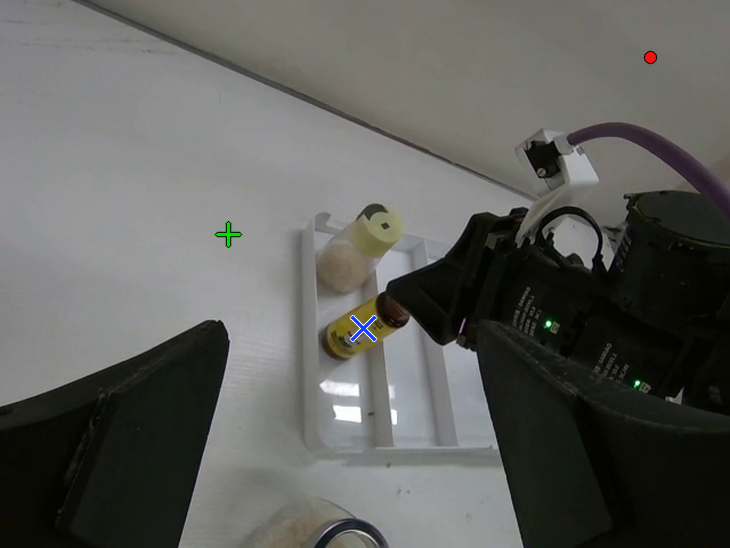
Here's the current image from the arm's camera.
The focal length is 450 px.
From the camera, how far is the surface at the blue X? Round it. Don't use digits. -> Forty-two centimetres.
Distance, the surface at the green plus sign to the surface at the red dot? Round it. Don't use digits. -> Sixty-three centimetres.
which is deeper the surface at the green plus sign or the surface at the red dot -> The surface at the red dot.
